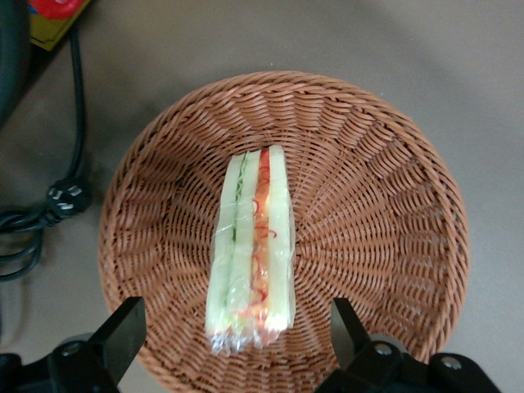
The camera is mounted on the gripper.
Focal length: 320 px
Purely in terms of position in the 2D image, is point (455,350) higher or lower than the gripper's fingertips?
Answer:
lower
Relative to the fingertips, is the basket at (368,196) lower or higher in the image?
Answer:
higher
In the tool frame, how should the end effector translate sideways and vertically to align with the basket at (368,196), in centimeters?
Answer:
right 10.4 cm and up 3.6 cm
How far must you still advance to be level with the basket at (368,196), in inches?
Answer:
around 4.8 in
